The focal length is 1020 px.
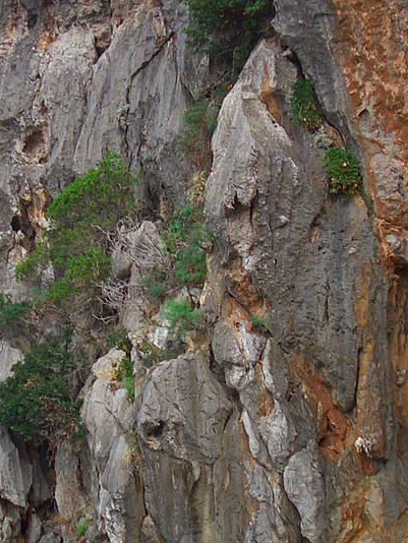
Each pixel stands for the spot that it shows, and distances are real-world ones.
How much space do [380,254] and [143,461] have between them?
24.2 feet

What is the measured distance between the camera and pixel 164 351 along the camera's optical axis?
25325 millimetres

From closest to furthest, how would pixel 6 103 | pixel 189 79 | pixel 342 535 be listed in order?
1. pixel 342 535
2. pixel 189 79
3. pixel 6 103

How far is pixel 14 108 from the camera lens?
37.2 m

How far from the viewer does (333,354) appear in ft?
76.6

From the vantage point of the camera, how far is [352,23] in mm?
23651

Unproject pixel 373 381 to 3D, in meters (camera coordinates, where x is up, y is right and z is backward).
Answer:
(-2.49, 3.82, -23.21)

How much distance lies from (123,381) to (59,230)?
23.4ft

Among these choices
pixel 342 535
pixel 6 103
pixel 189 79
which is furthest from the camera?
pixel 6 103

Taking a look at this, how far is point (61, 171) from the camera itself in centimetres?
3476

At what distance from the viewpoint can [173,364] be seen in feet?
79.7

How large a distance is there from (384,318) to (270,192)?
393 centimetres

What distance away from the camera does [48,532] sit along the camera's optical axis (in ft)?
95.7

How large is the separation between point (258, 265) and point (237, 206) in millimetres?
1516

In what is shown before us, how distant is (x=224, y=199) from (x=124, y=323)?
19.5 ft

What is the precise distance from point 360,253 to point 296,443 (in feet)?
15.3

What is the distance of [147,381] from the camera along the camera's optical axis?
2464 centimetres

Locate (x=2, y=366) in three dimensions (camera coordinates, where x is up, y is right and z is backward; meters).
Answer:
(-3.00, -6.35, -32.05)

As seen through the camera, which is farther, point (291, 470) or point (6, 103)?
point (6, 103)

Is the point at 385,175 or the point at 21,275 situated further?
the point at 21,275

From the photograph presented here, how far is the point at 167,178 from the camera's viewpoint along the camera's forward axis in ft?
99.1

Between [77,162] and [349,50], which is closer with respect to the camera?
[349,50]

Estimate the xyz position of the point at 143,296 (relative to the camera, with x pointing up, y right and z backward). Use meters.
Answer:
(-0.69, -1.68, -28.51)
